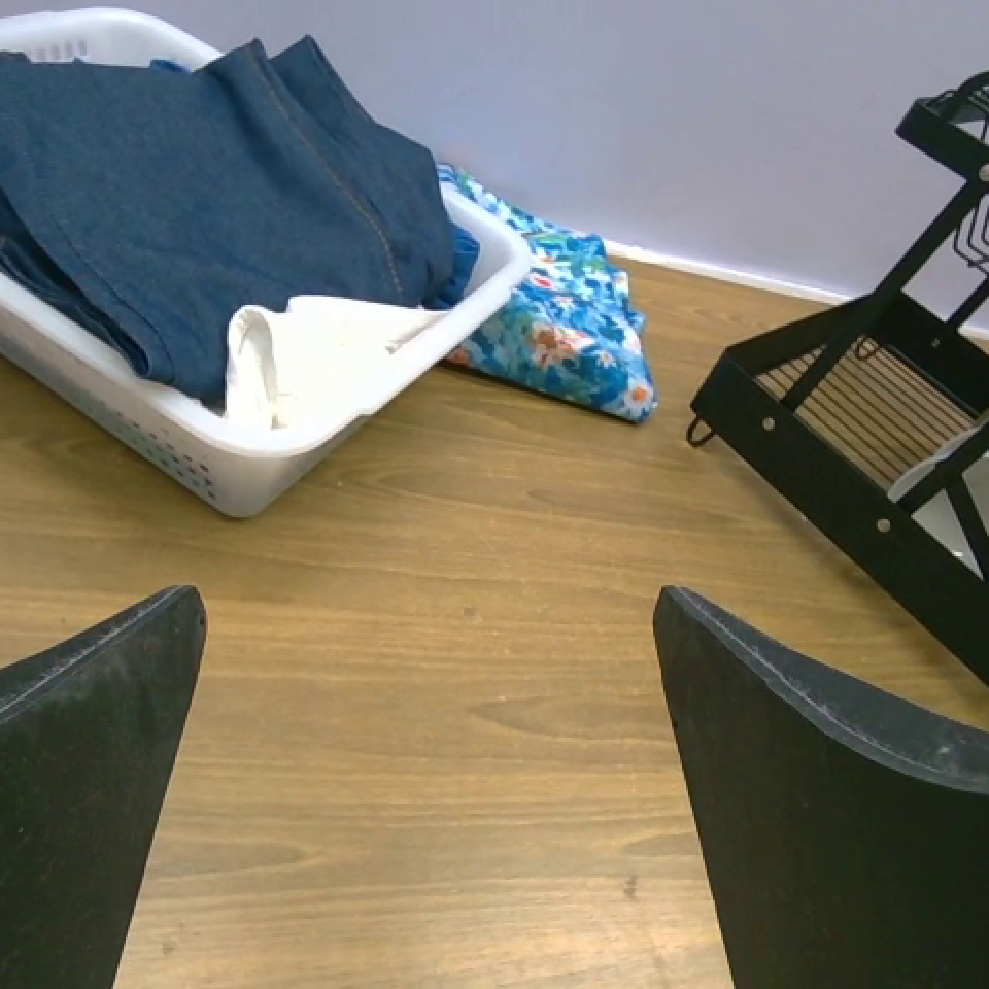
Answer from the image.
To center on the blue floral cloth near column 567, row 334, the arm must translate right.
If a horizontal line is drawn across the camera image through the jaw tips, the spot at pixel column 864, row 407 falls above it.
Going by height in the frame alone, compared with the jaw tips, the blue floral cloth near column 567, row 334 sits higher.
